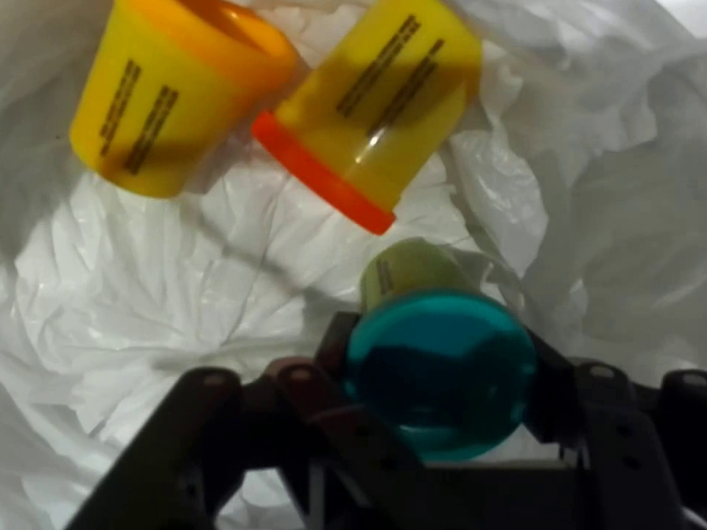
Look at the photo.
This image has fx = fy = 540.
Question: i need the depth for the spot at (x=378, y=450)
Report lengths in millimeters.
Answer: 90

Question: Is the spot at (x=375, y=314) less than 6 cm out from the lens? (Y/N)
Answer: N

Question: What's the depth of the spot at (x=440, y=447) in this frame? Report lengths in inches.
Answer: 5.6

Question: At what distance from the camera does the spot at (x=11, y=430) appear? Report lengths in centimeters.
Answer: 20.8

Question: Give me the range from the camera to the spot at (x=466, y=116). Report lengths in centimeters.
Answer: 16.0

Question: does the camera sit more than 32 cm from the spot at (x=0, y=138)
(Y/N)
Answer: N

